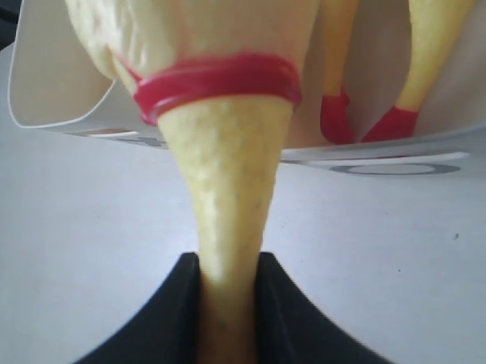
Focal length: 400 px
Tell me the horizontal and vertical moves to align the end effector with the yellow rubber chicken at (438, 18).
right by 10.2 centimetres, up by 7.5 centimetres
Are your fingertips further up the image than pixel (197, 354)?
yes
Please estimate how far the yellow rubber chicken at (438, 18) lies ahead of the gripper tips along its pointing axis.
about 10.1 centimetres
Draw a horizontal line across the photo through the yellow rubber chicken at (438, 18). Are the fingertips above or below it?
below
